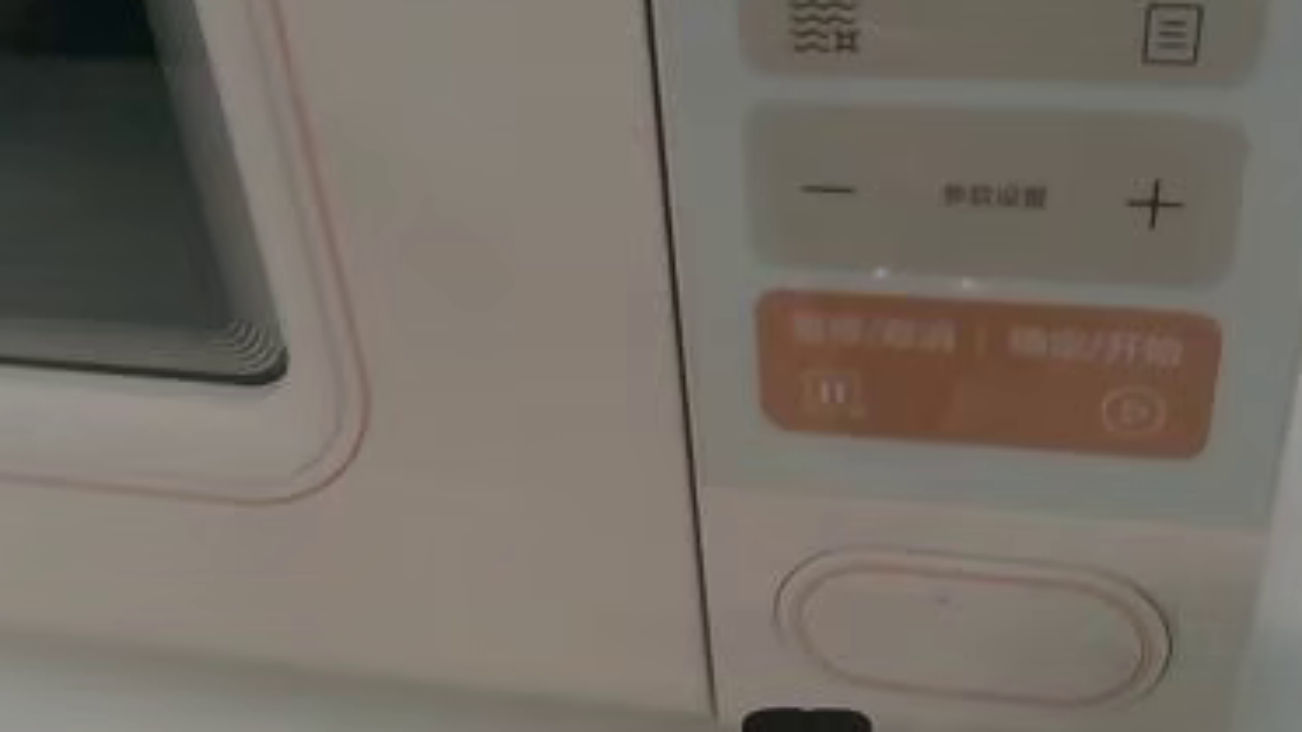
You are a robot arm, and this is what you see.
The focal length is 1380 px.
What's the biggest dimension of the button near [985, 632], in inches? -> Roughly 2.3 in at its longest.
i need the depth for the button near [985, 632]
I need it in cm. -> Close to 20.5 cm.
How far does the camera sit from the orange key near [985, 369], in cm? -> Around 18.1 cm.
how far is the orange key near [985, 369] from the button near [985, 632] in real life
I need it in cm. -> About 4.7 cm.
